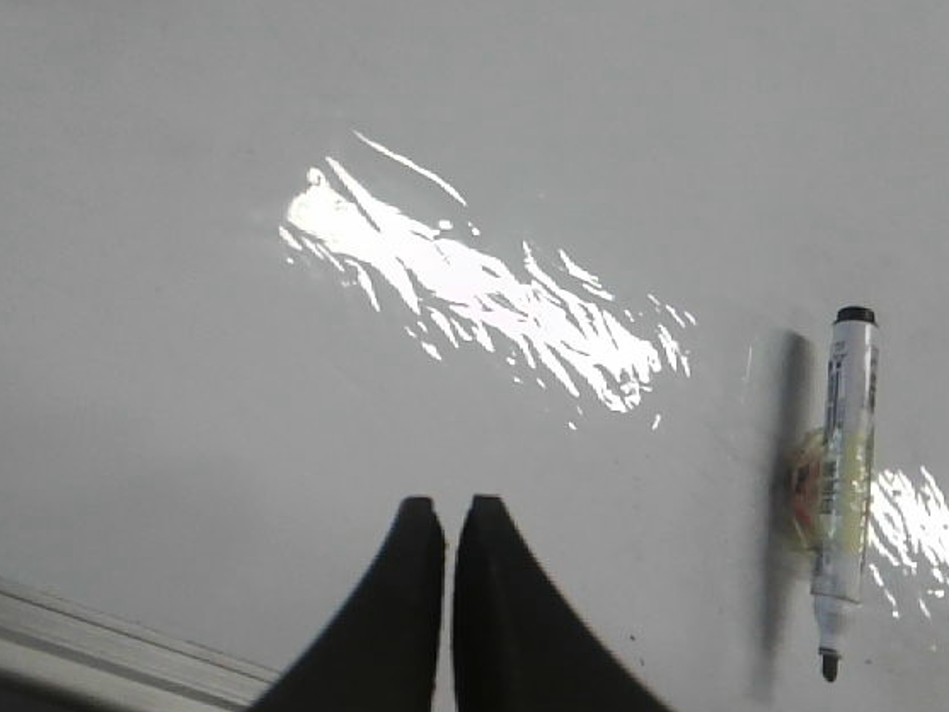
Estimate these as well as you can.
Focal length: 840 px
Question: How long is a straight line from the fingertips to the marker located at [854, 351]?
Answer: 23.7cm.

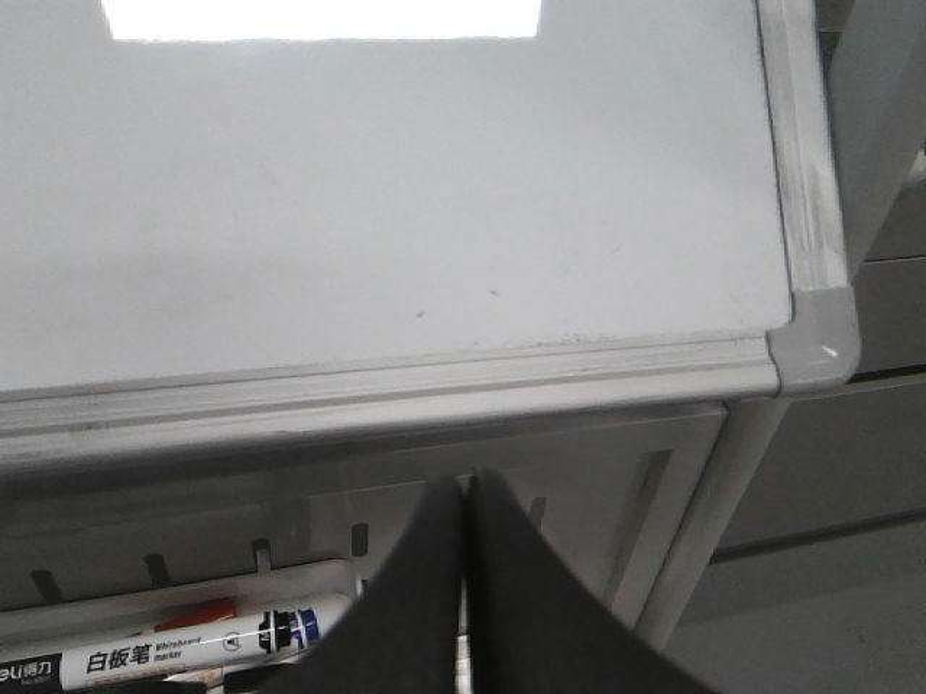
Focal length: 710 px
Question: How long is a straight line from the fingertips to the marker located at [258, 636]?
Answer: 20.5cm.

